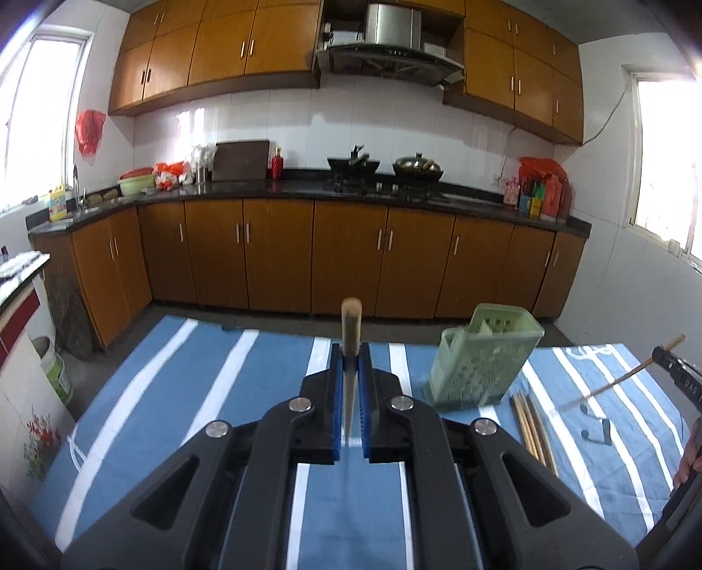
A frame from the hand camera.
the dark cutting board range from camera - 65.1 inches
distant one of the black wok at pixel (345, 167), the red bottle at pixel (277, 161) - The red bottle
